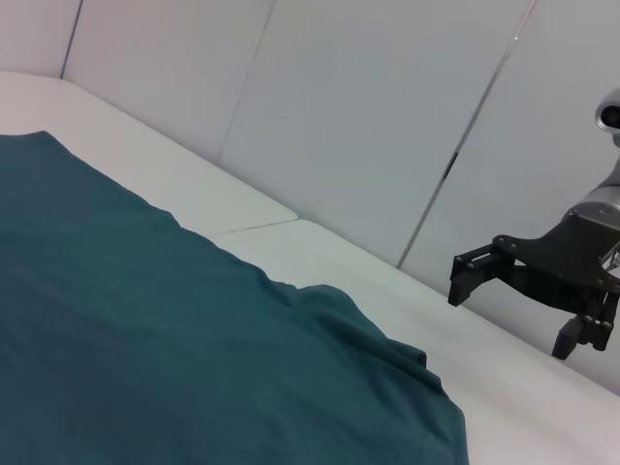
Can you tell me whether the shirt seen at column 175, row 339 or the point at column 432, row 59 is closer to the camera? the shirt seen at column 175, row 339
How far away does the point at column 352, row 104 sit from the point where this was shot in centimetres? 94.8 cm
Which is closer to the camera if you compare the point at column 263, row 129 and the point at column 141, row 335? the point at column 141, row 335
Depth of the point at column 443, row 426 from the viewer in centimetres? 53.9 cm
